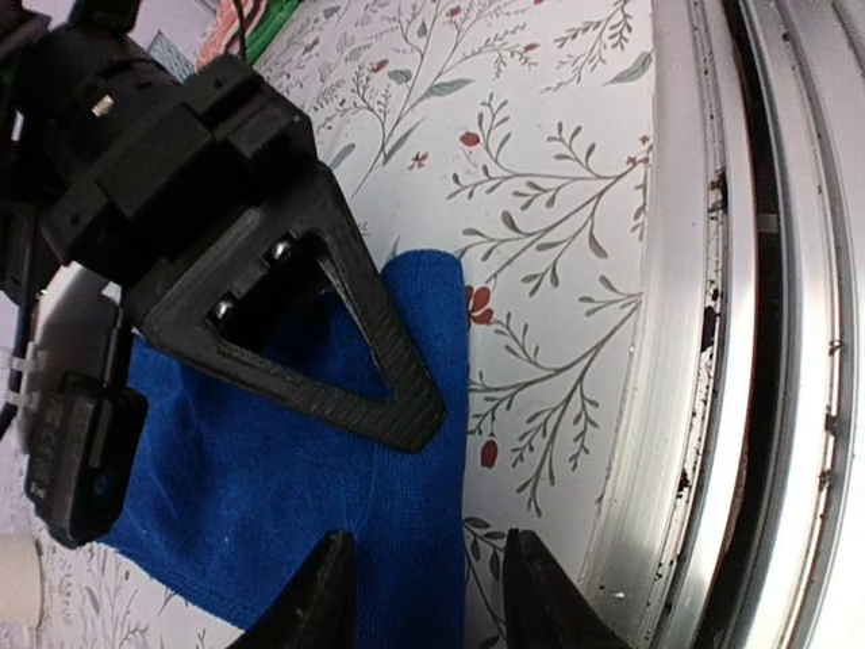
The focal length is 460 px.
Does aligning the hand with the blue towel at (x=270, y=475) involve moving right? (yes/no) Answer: no
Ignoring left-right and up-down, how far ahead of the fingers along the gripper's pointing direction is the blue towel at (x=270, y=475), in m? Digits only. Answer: 0.06
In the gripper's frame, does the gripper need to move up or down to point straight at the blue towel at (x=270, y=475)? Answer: down
